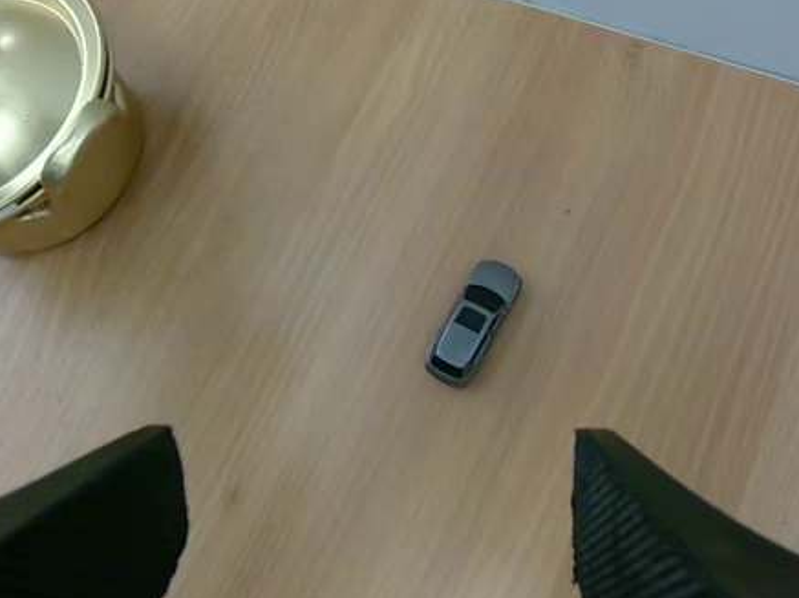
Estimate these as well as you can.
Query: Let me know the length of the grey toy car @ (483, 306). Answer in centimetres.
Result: 6.5 centimetres end to end.
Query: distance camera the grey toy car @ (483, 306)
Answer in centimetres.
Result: I'd say 35.2 centimetres.
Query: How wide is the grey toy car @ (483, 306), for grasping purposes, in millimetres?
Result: Something like 24 millimetres.
